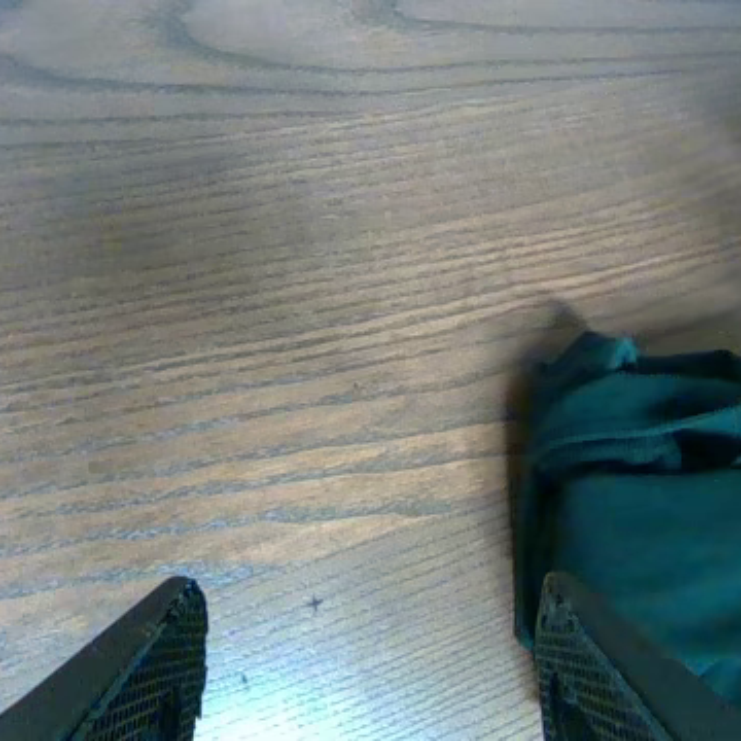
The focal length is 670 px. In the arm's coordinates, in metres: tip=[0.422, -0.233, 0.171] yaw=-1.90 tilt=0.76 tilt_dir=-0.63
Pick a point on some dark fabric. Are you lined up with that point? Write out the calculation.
Dark fabric: at (719, 497)
Where the gripper would land, going straight down: (228, 570)
Offset right in the picture ≈ 0.198 m
Offset up in the picture ≈ 0.032 m
Picture right, in the arm's axes = (cos(yaw), sin(yaw)) = (cos(-1.90), sin(-1.90)) = (-0.323, -0.946)
Picture up, in the arm's axes = (-sin(yaw), cos(yaw)) = (0.946, -0.323)
Move = offset right × picture right + offset up × picture up = 0.198 × (-0.323, -0.946) + 0.032 × (0.946, -0.323) = (-0.034, -0.198) m
Target = tip + move = (0.422, -0.233) + (-0.034, -0.198) = (0.388, -0.431) m
Distance to move = √((-0.034)² + (-0.198)²) = 0.201 m
Lined up (within 0.02 m)? 0.201 ≥ 0.02, so no
